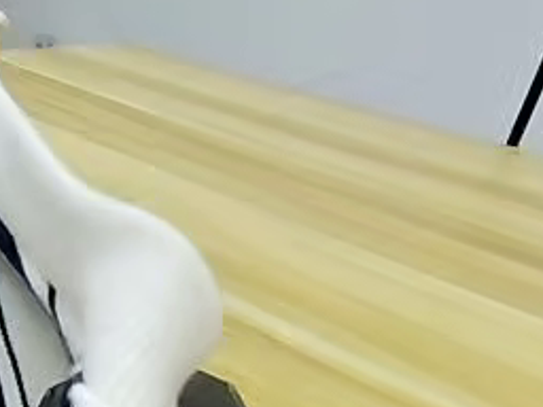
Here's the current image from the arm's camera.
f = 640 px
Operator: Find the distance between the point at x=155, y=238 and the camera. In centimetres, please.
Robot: 7.9
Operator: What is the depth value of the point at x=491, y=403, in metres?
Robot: 0.317
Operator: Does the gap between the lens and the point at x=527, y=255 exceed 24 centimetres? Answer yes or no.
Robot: yes
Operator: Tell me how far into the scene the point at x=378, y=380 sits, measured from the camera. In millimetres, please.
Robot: 317
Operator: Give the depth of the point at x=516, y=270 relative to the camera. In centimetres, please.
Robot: 48.2
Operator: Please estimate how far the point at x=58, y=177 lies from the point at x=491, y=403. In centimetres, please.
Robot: 28.3
